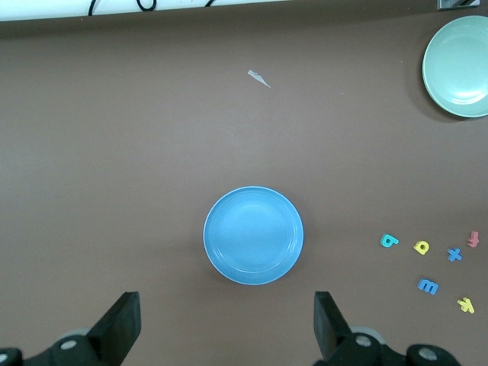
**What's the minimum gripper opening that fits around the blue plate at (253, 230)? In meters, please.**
About 0.196 meters

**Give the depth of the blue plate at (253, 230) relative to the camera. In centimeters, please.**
About 60.3 centimeters

